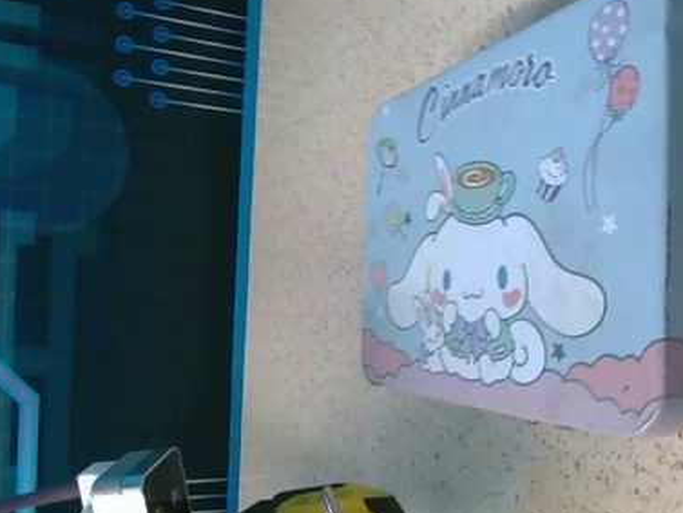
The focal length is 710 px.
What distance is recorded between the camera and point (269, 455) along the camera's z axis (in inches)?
26.24

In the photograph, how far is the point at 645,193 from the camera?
0.612 ft

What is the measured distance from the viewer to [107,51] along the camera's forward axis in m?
0.785

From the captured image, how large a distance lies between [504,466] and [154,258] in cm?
54.7

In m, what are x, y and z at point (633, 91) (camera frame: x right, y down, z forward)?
(0.079, -0.045, 0.193)

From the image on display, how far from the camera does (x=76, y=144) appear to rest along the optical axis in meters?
0.768

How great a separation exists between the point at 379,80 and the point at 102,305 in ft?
1.412

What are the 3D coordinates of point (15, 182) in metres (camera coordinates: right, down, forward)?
(-0.336, -0.076, 0.742)

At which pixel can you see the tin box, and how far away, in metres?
(593, 220), 0.203 metres

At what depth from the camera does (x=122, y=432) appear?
77.5cm

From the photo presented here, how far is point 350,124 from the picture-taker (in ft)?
1.788

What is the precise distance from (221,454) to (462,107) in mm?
649

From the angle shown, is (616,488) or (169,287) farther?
(169,287)

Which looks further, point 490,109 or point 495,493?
point 495,493

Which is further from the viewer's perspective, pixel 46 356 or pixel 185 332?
pixel 185 332

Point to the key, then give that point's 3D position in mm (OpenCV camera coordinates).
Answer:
[330,504], at (-5, 122, 343)

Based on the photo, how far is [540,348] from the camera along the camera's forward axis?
22.0cm

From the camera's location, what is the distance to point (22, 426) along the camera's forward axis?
73.4 cm

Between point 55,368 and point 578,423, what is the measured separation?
66.6 cm
